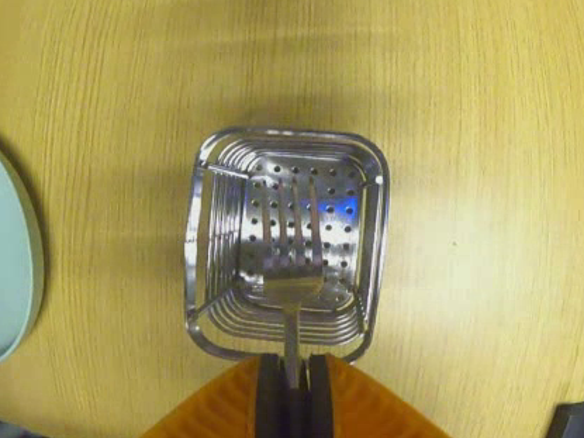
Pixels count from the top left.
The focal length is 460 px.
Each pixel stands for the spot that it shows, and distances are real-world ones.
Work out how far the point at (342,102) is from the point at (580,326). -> 22.8 centimetres
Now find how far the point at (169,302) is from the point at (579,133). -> 29.2 centimetres
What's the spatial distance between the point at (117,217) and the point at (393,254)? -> 17.7 centimetres
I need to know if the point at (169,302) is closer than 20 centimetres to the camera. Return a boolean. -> False
